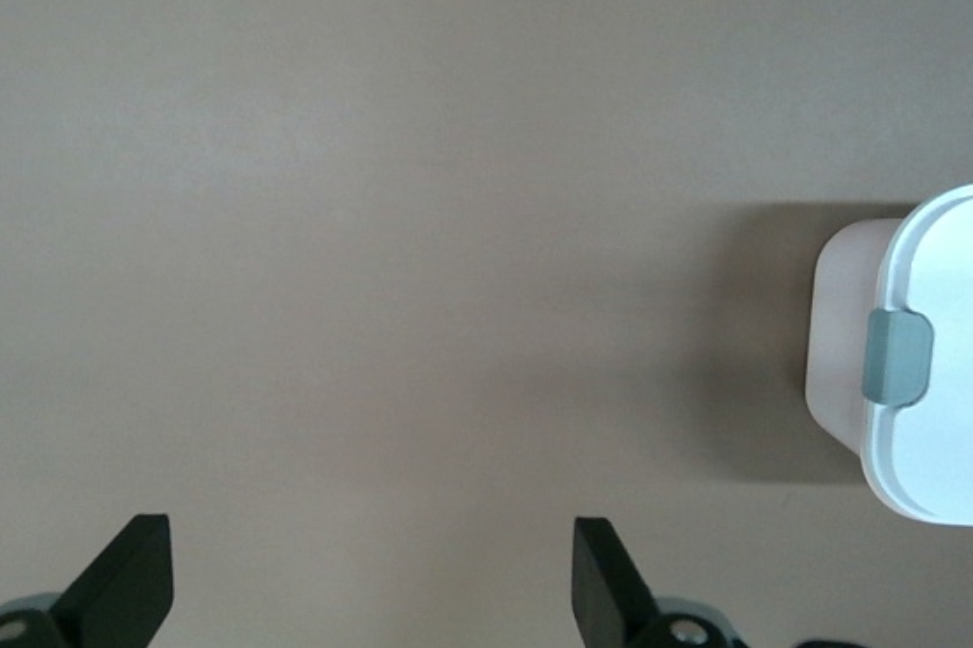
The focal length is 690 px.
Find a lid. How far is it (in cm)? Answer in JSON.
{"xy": [915, 451], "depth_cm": 47.2}
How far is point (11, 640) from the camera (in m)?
0.102
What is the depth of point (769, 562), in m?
0.649
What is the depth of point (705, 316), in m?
0.617
